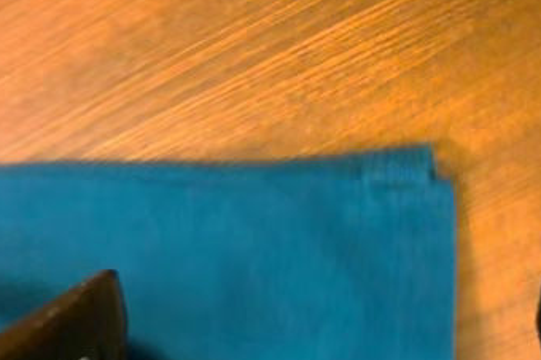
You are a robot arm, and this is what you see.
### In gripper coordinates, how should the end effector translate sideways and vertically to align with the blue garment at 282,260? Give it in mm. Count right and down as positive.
-27, 82

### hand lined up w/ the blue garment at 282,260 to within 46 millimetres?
no

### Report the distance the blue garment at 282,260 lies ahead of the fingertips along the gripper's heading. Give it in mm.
104

